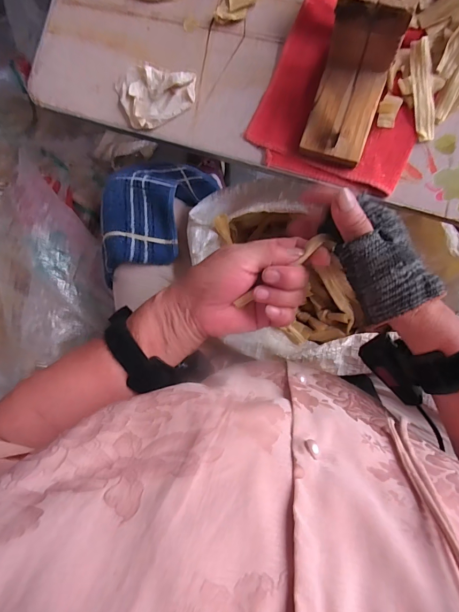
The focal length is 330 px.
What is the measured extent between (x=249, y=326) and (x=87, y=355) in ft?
0.46

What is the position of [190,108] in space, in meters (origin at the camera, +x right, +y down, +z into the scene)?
(-0.040, -0.209, 0.371)

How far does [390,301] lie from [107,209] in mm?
334

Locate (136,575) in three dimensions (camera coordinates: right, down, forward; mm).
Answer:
(-35, 101, 122)

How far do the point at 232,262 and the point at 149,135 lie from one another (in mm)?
207

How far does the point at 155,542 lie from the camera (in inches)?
5.17

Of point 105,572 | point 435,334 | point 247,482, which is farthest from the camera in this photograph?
point 435,334

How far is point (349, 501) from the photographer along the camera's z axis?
16.1cm

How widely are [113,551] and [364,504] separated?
0.12m

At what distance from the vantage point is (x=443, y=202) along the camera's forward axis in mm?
323

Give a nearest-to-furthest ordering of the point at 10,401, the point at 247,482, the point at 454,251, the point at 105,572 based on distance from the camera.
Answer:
1. the point at 105,572
2. the point at 247,482
3. the point at 10,401
4. the point at 454,251

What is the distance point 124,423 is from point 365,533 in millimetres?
138

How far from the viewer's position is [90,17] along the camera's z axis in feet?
1.29

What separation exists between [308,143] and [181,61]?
0.560 feet

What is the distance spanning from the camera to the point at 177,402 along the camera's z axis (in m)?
0.20

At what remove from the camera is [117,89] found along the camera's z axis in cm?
38.5

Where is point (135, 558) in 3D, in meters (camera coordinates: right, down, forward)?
(-0.036, 0.098, 0.127)

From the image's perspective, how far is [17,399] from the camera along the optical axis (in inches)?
10.75

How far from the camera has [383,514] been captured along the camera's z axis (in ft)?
0.52

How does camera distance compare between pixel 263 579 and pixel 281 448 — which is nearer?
pixel 263 579

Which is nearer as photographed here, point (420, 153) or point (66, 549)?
point (66, 549)

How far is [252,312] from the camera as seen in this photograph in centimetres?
29.8

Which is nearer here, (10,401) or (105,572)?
(105,572)
